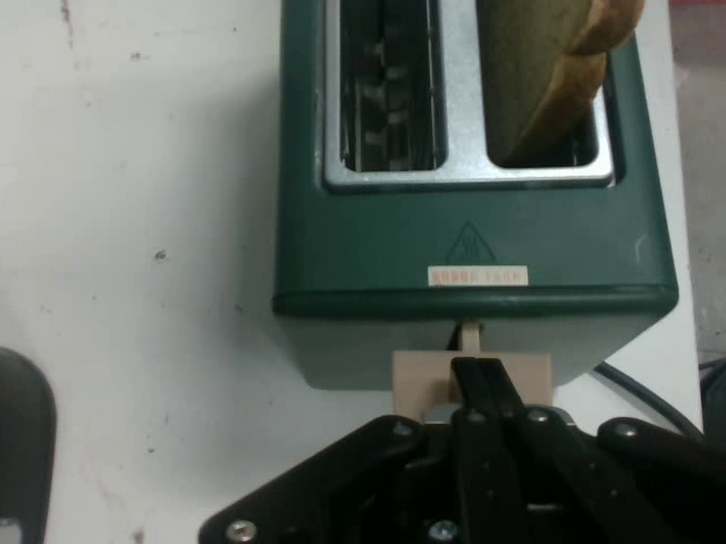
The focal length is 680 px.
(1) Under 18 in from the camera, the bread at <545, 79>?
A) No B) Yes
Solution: B) Yes
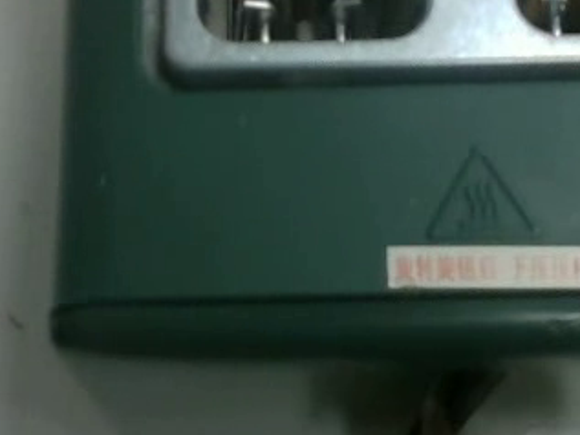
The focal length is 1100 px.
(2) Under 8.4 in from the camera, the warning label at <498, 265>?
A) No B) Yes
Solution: B) Yes
